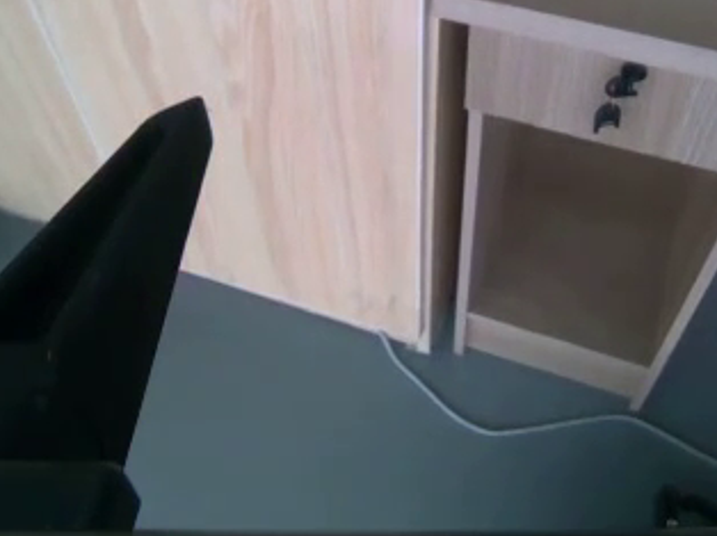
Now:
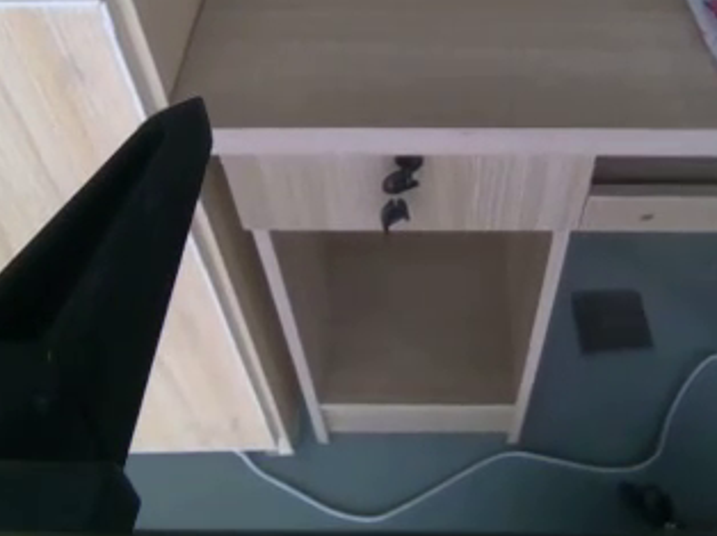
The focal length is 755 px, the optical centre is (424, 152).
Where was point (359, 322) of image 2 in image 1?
[519, 254]
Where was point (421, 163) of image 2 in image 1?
[644, 75]
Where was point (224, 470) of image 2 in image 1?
[367, 352]
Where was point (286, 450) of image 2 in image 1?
[424, 348]
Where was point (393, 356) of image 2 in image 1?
[543, 292]
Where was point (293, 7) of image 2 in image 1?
out of view
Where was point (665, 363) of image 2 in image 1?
out of view
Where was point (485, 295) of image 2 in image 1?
[643, 264]
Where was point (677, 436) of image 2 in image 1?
out of view
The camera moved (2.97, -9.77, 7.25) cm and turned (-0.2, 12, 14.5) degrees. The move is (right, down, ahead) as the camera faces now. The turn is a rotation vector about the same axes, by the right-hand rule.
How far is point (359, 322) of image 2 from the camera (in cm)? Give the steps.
Same point in image 1: (519, 254)
Lens distortion: small
Without the rotation = (519, 254) rotated by (0.2, -12, -14.5) degrees = (384, 244)
Shift in y = 244 - 322 = -78 px
Pixels from centre = 244 - 152 = 92 px
Depth = (focal length * move down - pixels from centre * move ahead) / shift = (755 * (-9.77) - 92 * 7.25) / (-78) = (-7376.35 - 667) / (-78) = -8043.35 / (-78) = 103.1 cm
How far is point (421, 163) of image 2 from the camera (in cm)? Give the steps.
Same point in image 1: (644, 75)
Lens distortion: small
Without the rotation = (644, 75) rotated by (0.2, -12, -14.5) degrees = (456, 44)
Shift in y = 44 - 163 = -119 px
Pixels from centre = 44 - 152 = -108 px
Depth = (focal length * move down - pixels from centre * move ahead) / shift = (755 * (-9.77) - (-108) * 7.25) / (-119) = (-7376.35 - (-783)) / (-119) = -6593.35 / (-119) = 55.4 cm
